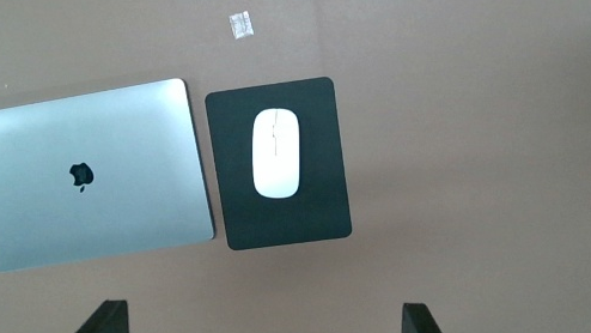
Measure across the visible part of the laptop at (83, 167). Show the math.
True size ~ 21.1 cm
Edge pixels: (71, 98), (99, 257)
Apparent size = sqrt((99 - 71)**2 + (257 - 98)**2) = 161 px
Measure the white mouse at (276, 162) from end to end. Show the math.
True size ~ 11.3 cm
Edge pixels: (276, 108), (276, 198)
Apparent size = 198 - 108 = 90 px
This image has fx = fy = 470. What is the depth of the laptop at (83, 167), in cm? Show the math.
Distance from the camera = focal length * true size / apparent size = 470 * 21.1 / 161 = 61.6 cm
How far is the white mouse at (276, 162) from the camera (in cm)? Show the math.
Distance from the camera = focal length * true size / apparent size = 470 * 11.3 / 90 = 59.0 cm
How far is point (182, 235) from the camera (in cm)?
60.1
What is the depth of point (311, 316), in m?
0.617
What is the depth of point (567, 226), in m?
0.589
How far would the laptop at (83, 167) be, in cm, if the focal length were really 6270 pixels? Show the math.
Distance from the camera = focal length * true size / apparent size = 6270 * 21.1 / 161 = 821.7 cm
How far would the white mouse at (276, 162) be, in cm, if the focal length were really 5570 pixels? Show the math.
Distance from the camera = focal length * true size / apparent size = 5570 * 11.3 / 90 = 699.3 cm
